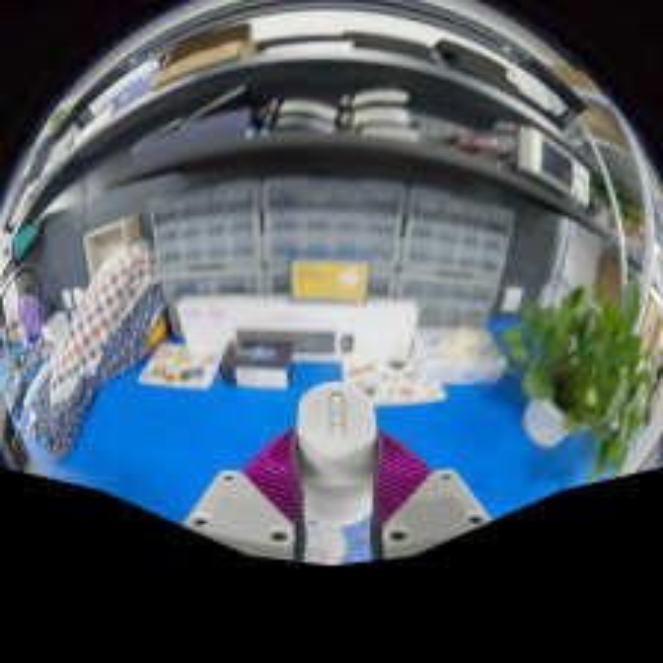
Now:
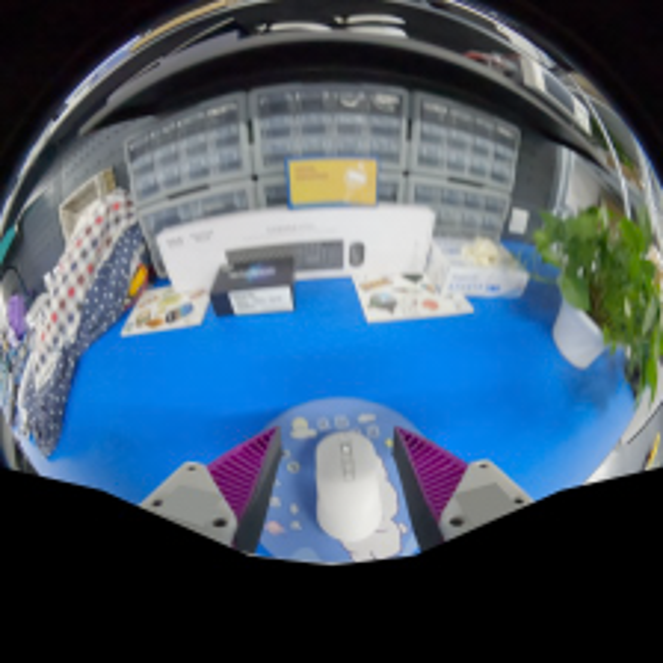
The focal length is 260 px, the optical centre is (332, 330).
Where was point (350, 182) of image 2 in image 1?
[344, 283]
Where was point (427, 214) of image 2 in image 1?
[412, 311]
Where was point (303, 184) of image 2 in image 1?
[303, 282]
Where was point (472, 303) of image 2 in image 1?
[446, 390]
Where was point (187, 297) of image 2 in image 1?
[200, 360]
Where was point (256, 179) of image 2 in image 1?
[265, 267]
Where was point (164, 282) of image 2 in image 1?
[179, 340]
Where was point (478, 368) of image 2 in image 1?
[437, 451]
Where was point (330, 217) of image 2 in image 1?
[325, 311]
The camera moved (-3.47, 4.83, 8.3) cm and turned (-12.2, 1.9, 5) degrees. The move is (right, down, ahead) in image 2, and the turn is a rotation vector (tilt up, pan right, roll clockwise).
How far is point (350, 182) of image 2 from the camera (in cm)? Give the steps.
In image 1: (344, 283)
Lens distortion: too large to triangulate
Estimated depth ≈ 36.9 cm
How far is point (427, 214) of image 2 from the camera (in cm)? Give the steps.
In image 1: (412, 311)
Lens distortion: too large to triangulate
Estimated depth ≈ 41.4 cm
